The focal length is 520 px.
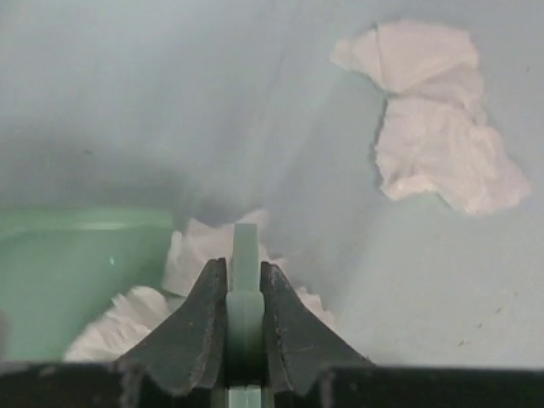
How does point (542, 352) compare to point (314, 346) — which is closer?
point (314, 346)

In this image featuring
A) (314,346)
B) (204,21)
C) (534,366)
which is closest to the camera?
(314,346)

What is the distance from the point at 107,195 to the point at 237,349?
23.7cm

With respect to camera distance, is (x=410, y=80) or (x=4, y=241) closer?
(x=4, y=241)

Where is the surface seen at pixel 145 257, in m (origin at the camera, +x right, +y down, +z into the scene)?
(-0.078, 0.033, 0.312)

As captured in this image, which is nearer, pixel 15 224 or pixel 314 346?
pixel 314 346

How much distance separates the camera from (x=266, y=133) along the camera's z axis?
1.085ft

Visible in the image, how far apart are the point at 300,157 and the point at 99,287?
14.8cm

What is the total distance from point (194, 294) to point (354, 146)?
23.3 centimetres

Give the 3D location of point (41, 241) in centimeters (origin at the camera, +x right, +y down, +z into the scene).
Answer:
(-14.3, 2.3, 31.2)

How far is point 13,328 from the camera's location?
11.85 inches

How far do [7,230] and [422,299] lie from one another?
257 millimetres

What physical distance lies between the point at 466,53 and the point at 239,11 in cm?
15.2

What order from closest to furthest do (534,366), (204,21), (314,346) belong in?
(314,346) < (534,366) < (204,21)

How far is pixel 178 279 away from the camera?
305 millimetres

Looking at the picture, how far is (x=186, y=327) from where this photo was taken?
0.095 metres

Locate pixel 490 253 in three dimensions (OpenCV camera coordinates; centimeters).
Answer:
(13.4, 3.0, 31.9)

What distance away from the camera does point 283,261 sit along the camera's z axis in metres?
0.312

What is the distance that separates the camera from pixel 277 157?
0.328 metres

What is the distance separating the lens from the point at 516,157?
0.332 meters

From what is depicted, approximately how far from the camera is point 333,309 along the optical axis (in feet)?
1.000

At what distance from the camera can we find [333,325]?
30.3cm

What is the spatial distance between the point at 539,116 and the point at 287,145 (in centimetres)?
16.4
